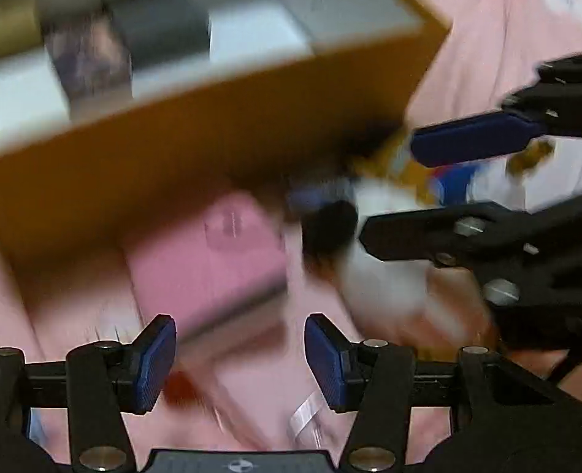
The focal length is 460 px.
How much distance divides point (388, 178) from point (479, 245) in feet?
0.57

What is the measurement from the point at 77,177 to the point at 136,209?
5.2 centimetres

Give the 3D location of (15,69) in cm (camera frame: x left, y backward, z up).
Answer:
(20.1, -27.7, 12.4)

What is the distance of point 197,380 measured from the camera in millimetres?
226

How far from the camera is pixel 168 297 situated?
213 millimetres

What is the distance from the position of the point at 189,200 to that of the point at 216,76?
0.09 metres

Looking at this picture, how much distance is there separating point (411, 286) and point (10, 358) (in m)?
0.20

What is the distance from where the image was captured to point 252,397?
219mm

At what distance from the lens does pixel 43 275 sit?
0.24m

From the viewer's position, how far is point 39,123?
0.26 meters

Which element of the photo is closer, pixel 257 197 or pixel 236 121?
pixel 236 121

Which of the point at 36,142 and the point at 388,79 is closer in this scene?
the point at 36,142

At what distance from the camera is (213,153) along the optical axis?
23.7 cm

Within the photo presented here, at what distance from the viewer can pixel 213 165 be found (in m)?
0.25

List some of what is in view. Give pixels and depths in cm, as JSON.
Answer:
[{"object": "orange box", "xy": [176, 150], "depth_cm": 21.7}, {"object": "pink box", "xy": [204, 257], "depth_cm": 22.6}]

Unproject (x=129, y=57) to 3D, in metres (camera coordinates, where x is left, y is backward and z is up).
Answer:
(0.121, -0.315, 0.136)

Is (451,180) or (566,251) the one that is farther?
(451,180)

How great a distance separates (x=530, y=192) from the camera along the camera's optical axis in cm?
28.5
